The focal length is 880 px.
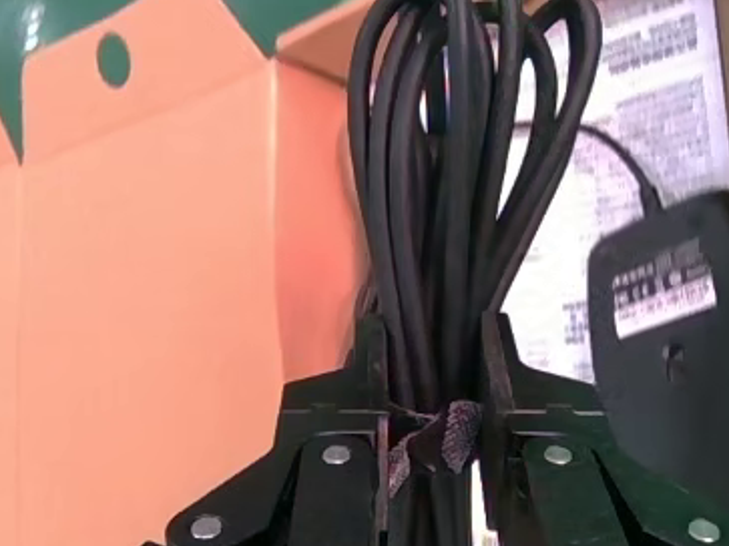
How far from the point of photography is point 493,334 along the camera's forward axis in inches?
6.03

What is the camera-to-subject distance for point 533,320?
11.57 inches

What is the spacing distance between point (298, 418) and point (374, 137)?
0.169 feet

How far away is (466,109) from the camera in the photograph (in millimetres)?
148

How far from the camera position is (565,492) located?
111mm

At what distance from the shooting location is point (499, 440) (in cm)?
13.4

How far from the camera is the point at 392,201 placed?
0.154 meters

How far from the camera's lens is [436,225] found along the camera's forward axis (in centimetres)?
15.5

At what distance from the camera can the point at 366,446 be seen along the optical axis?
12.3 cm

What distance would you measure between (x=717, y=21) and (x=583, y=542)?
208 millimetres

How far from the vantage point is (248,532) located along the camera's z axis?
0.351 ft

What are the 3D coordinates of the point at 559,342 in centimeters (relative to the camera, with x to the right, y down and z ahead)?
(6.4, 2.3, 28.6)

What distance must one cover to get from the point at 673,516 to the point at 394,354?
0.202ft

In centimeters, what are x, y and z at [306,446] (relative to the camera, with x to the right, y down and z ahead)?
(-0.8, 2.5, 12.3)

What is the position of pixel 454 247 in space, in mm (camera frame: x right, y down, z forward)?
(16, -4, 152)
